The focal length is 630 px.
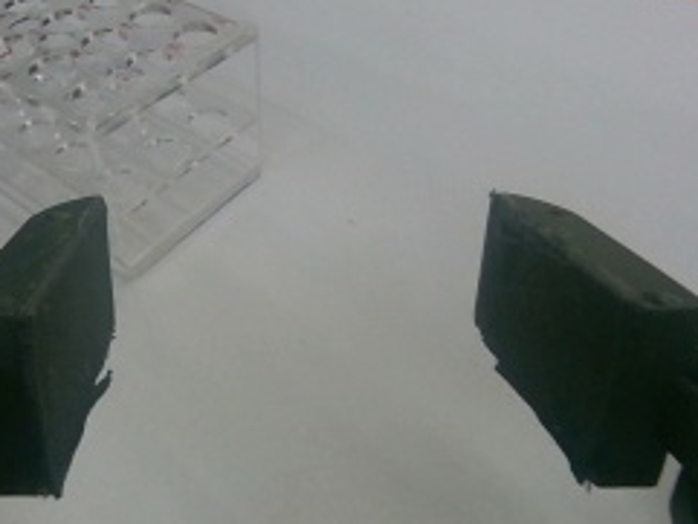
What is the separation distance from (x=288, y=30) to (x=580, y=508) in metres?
0.283

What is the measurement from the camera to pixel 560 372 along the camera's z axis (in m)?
0.090

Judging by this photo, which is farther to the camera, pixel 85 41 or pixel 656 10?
pixel 656 10

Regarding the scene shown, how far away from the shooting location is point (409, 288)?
0.806 ft

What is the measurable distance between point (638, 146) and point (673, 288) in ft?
0.842

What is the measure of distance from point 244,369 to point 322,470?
43 millimetres

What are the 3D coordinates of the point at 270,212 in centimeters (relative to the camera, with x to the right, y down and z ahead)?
(-3.4, -2.1, 26.5)

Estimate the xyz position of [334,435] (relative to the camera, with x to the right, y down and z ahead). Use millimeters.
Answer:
(-5, 55, 204)

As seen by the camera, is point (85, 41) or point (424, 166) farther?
point (424, 166)

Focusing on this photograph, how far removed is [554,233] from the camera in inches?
3.65

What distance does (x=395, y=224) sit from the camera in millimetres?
267

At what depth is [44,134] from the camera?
24.3cm

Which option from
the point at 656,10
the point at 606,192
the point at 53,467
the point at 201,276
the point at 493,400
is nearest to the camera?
the point at 53,467

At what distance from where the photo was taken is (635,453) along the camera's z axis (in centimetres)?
8.3

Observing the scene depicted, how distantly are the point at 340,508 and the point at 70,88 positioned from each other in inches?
6.31

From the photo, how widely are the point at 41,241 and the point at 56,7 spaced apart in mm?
195

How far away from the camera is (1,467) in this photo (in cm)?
7.0

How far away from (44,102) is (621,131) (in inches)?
10.19

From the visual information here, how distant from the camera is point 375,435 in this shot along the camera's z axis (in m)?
0.205

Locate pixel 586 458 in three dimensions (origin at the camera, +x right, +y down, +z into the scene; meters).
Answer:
(0.029, 0.025, 0.085)

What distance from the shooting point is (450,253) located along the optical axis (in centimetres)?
25.9

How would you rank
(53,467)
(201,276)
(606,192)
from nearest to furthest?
(53,467) → (201,276) → (606,192)
